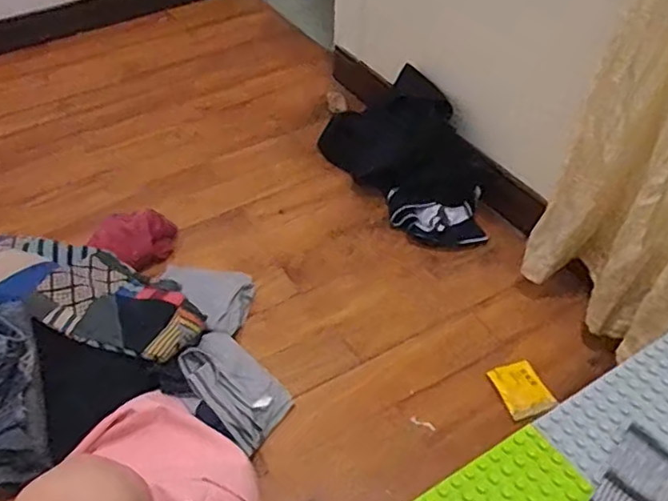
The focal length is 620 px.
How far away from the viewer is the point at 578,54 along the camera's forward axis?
1145 mm

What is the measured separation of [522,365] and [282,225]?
520 mm

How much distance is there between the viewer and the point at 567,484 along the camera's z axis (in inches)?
23.45

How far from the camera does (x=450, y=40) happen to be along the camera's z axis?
1.25 metres

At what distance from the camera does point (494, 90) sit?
1218 millimetres

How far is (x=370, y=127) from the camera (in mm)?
1330

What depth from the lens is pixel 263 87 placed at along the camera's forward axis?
152.0 cm

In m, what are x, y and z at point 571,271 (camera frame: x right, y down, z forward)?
(0.416, 0.036, 1.134)

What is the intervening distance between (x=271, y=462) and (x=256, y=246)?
0.44 metres

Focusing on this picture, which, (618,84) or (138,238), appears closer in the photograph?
(618,84)

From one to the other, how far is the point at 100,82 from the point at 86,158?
13.42 inches

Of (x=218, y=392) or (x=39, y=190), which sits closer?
(x=218, y=392)

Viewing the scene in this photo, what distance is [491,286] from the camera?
3.747ft

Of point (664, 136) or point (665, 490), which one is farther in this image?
point (664, 136)

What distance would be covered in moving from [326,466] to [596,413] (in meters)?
0.41

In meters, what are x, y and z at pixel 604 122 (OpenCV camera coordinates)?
(0.375, -0.179, 0.893)

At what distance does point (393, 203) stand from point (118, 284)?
0.56 meters

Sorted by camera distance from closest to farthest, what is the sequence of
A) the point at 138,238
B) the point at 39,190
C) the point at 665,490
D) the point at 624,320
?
the point at 665,490 < the point at 624,320 < the point at 138,238 < the point at 39,190

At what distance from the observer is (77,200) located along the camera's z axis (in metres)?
1.27

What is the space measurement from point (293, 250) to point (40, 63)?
95.2 cm

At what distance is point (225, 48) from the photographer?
1.65m

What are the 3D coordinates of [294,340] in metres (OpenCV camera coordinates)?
(-0.069, 0.153, 1.052)

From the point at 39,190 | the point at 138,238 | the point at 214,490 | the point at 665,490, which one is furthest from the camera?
the point at 39,190
